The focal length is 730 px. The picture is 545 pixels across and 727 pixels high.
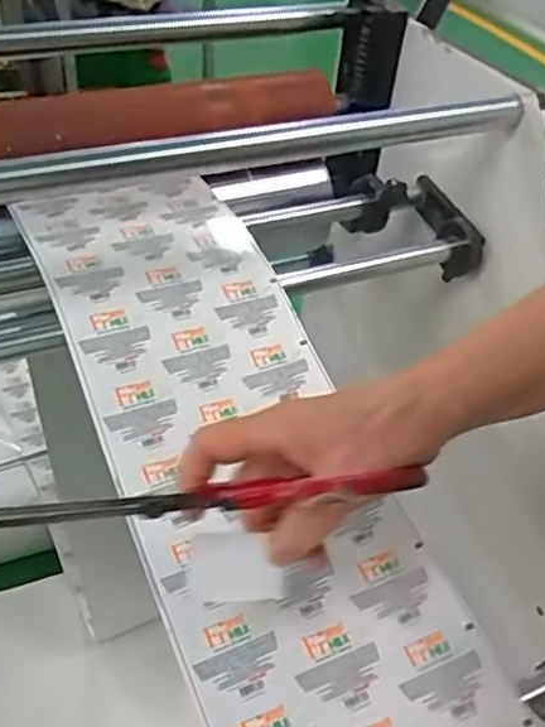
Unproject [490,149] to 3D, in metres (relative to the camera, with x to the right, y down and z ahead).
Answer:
(0.183, -0.180, 0.634)

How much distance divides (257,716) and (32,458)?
92.0 cm

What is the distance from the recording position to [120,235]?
58.9 centimetres

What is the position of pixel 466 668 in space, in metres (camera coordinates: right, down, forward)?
(0.110, 0.173, 0.411)

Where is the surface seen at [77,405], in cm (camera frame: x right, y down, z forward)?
(-31.7, 6.9, 118.6)

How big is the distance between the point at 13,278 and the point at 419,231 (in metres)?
0.39

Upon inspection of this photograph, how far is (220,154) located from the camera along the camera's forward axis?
485 mm

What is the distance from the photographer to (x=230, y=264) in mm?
578

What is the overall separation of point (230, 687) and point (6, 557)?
0.97m

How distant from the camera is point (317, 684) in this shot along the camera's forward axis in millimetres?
409

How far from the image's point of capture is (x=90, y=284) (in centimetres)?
53.7

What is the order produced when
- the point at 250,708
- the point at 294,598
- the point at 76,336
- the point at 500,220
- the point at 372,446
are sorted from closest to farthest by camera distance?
the point at 372,446 → the point at 250,708 → the point at 294,598 → the point at 76,336 → the point at 500,220

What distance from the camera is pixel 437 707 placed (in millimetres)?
398

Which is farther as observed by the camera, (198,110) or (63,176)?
(198,110)

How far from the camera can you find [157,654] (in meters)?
1.10

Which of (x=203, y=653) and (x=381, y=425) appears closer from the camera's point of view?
(x=381, y=425)

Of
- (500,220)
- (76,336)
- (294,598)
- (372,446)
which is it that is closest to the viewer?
(372,446)

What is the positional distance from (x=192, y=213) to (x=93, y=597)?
0.75 meters

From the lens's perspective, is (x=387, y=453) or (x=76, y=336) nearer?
(x=387, y=453)

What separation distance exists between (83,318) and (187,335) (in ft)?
0.24

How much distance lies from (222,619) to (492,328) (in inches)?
9.03

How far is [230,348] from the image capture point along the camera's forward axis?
1.770 ft

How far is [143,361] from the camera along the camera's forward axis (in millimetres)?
516
